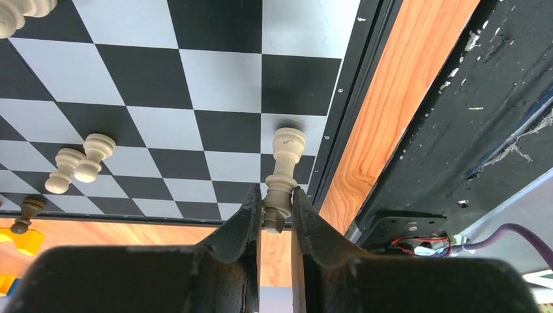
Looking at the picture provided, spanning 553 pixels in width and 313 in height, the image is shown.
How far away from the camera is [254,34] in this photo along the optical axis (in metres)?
0.114

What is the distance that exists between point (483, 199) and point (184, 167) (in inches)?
10.33

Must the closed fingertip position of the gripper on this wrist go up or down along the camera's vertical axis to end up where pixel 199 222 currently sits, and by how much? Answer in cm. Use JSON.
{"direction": "down", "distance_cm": 4.3}

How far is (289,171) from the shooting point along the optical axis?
5.69 inches

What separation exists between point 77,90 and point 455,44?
0.194m

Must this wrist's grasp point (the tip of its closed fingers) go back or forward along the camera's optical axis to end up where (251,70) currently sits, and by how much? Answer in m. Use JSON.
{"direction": "back", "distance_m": 0.021}

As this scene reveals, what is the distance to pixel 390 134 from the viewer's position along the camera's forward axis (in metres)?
0.193

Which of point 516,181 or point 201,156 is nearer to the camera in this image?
point 201,156

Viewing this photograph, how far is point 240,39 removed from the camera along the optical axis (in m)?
0.116

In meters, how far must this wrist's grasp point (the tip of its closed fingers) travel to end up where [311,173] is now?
0.054

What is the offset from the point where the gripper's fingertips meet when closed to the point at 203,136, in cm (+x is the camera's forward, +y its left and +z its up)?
(1.6, 4.5, 3.1)

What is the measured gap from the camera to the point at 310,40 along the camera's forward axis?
0.116m

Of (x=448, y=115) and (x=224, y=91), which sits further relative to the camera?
(x=448, y=115)

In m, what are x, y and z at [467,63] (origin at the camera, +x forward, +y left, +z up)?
(0.147, -0.098, 0.050)

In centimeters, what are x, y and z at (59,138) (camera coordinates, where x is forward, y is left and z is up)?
(16.9, 13.5, 1.3)

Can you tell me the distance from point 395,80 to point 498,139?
9.8cm

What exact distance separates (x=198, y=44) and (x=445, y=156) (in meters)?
0.190

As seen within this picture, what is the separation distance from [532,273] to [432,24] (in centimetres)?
52.4

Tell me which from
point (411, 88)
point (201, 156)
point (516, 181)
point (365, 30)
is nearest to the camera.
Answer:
point (365, 30)

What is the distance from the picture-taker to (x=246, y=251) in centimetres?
6.9

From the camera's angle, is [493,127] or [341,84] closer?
[341,84]

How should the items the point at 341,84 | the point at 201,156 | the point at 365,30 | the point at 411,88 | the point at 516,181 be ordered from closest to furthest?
the point at 365,30 < the point at 341,84 < the point at 411,88 < the point at 201,156 < the point at 516,181

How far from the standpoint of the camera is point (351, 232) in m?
0.341

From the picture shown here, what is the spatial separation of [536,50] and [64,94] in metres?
0.239

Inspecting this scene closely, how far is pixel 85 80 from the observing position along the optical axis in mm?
133

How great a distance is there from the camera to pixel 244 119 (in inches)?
6.07

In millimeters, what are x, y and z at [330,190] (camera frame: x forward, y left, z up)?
(257, -45, -28)
